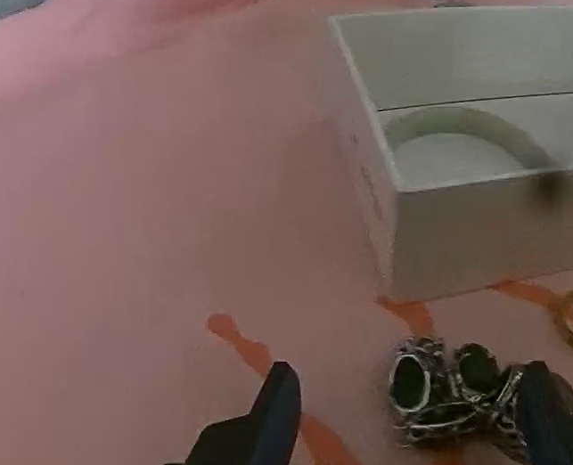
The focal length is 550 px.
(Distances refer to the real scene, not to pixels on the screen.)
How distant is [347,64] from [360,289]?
0.228ft

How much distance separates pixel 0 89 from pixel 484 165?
0.786 ft

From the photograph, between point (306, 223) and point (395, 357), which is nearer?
point (395, 357)

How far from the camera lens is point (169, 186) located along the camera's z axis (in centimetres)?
20.0

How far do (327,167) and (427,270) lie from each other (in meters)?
0.07

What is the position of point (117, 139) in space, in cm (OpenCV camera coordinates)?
(-7.2, -3.8, 22.1)

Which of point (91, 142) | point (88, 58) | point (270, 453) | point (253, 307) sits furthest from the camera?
point (88, 58)

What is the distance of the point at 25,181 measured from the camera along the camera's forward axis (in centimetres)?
21.1

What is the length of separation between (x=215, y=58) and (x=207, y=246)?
4.35 inches

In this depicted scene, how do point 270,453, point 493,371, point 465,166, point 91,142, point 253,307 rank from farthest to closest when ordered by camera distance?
point 91,142, point 465,166, point 253,307, point 493,371, point 270,453

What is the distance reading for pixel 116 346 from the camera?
0.521 feet

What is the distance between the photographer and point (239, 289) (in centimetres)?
16.8

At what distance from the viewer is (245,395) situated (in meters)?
0.14

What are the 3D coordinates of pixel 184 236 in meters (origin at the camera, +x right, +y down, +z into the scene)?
(-0.035, 0.001, 0.184)

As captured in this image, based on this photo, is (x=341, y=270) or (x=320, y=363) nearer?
(x=320, y=363)

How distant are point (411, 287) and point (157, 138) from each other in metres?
0.12

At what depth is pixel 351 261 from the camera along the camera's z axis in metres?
0.17

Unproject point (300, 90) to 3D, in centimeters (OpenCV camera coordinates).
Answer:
(0.5, -6.1, 23.0)

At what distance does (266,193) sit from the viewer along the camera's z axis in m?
0.19

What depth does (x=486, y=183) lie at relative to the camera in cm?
12.6

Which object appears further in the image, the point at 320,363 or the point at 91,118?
the point at 91,118

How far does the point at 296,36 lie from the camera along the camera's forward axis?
0.26 m

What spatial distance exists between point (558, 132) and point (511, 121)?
0.067 feet
